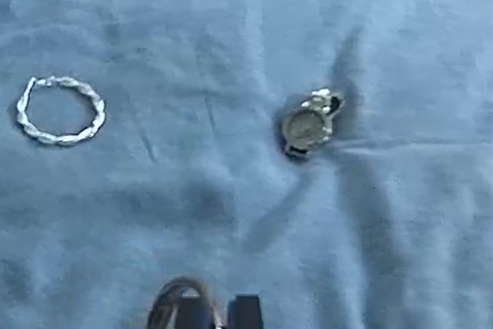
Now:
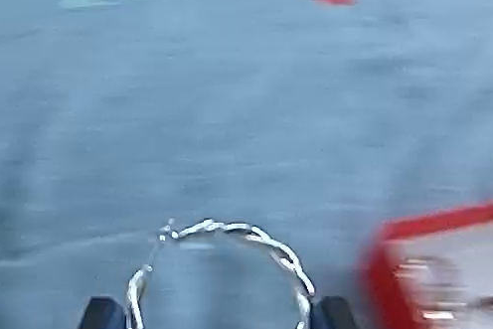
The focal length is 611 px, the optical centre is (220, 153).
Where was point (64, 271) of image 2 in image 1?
[415, 167]
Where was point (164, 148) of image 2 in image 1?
[456, 82]
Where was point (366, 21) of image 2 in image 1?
out of view
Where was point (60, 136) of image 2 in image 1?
[374, 54]
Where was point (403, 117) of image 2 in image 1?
out of view
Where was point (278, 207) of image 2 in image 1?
out of view
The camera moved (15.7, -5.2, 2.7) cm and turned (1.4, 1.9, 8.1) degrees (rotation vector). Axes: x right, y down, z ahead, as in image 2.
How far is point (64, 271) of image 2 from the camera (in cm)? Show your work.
In image 1: (415, 167)
Lens distortion: too large to triangulate
Depth by eye ≈ 26.6 cm
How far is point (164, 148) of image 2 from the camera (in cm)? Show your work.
In image 1: (456, 82)
Lens distortion: too large to triangulate
Depth by eye ≈ 33.3 cm
